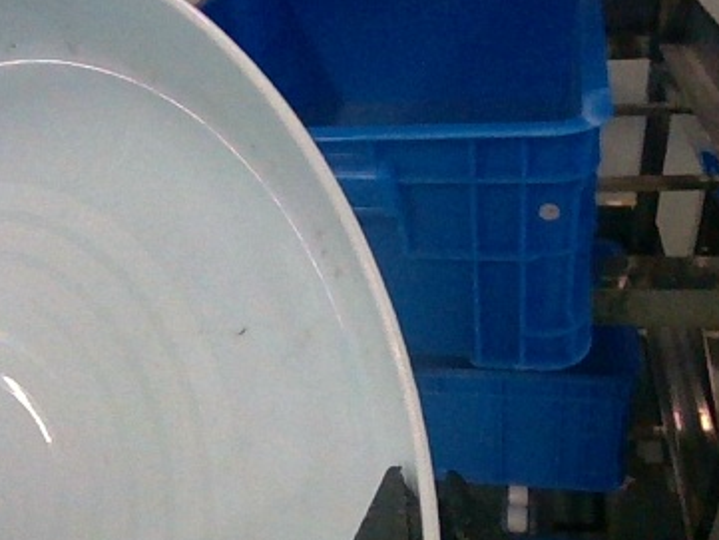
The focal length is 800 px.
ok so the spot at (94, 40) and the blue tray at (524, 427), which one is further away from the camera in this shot blue tray at (524, 427)
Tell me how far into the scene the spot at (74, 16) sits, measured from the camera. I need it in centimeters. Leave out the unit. 12.1
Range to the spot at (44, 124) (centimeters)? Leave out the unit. 13.2
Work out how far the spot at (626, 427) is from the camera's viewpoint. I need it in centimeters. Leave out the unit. 87.5
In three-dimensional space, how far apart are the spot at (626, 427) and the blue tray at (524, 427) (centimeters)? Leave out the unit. 10.9
